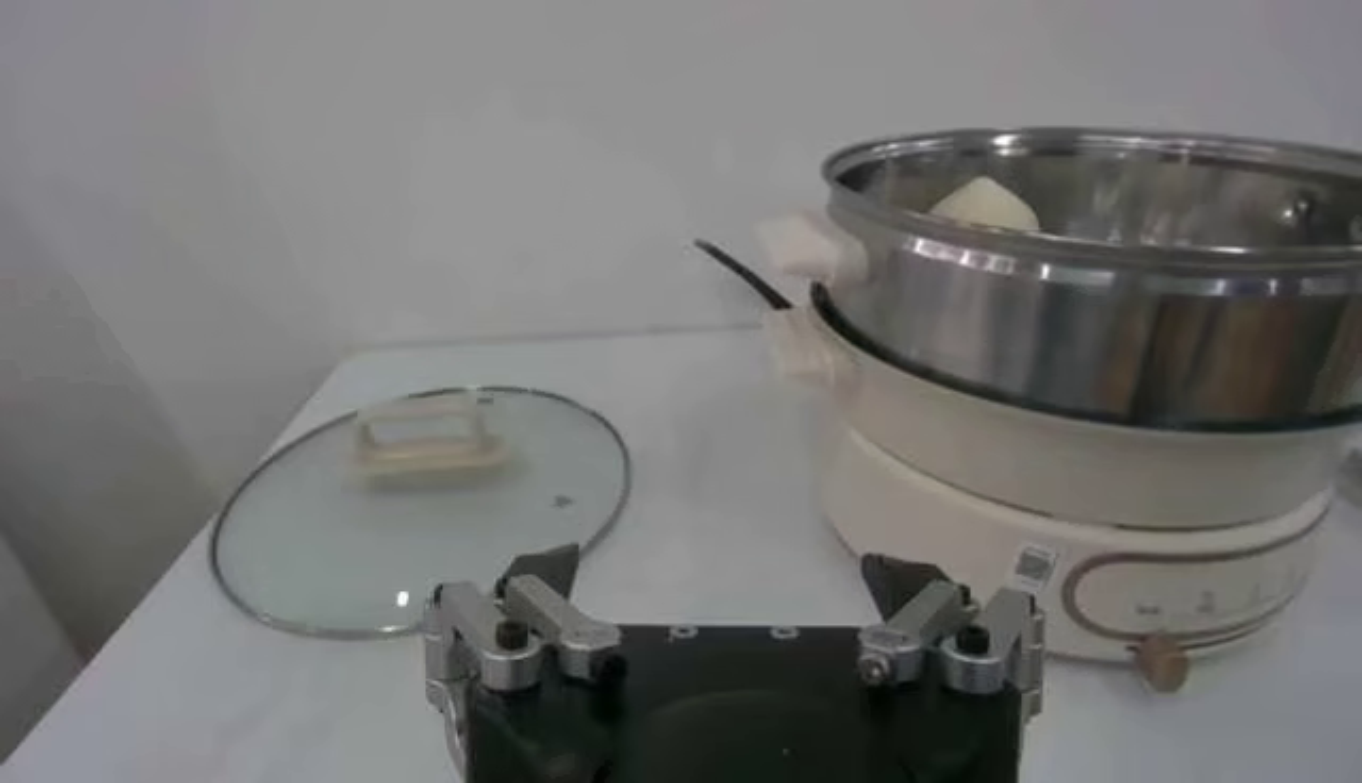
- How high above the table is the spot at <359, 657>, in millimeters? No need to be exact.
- 0 mm
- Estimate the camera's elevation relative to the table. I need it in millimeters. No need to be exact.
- 297 mm
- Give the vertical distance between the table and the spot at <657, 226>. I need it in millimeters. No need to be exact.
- 112 mm
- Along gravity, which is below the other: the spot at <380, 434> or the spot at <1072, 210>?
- the spot at <380, 434>
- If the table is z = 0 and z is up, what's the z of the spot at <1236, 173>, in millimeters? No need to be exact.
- 202 mm
